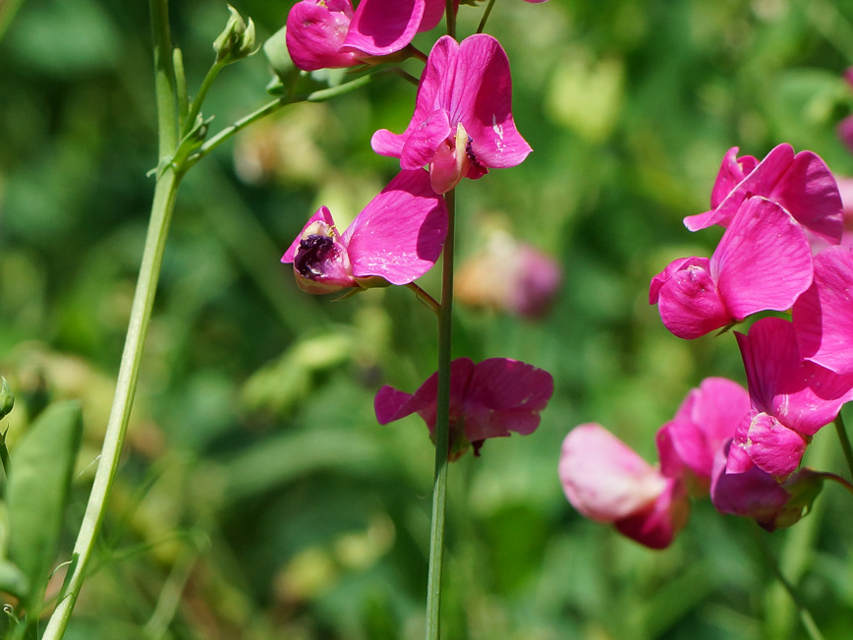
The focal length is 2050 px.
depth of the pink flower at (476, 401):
197 mm
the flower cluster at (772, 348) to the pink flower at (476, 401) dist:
29 mm
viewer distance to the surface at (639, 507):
212 mm
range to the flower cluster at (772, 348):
191 mm
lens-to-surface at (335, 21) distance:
194 mm
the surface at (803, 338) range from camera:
189 mm
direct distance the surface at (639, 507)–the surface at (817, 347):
33 mm
